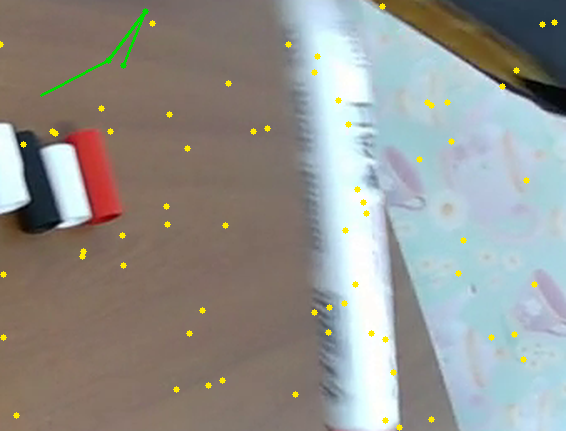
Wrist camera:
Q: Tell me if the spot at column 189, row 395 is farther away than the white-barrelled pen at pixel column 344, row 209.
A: Yes
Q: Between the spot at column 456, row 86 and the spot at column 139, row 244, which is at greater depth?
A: spot at column 456, row 86
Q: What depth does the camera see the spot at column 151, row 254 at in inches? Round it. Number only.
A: 12
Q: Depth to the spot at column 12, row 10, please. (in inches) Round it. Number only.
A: 11
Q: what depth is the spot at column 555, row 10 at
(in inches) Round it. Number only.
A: 4
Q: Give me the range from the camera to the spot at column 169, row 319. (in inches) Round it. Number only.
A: 12
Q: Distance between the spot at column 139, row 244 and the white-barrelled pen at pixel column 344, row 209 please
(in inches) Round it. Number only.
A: 7
